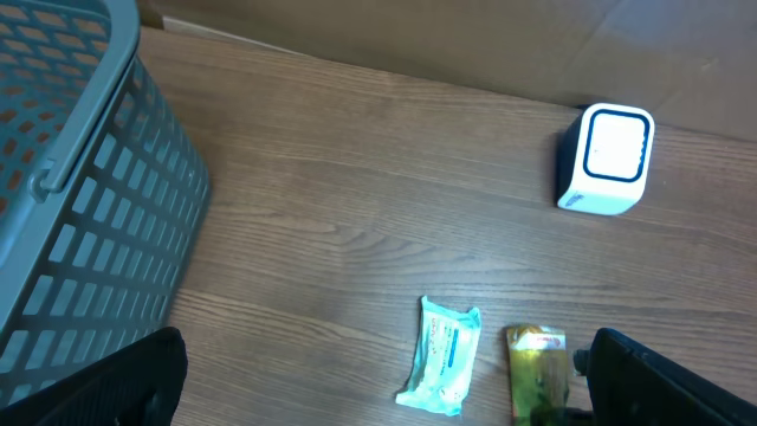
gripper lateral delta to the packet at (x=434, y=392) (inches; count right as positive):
2.4
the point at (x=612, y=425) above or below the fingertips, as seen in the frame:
below
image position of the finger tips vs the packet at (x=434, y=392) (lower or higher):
higher
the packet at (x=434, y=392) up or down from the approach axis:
down
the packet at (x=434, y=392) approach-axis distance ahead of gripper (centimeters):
22.8
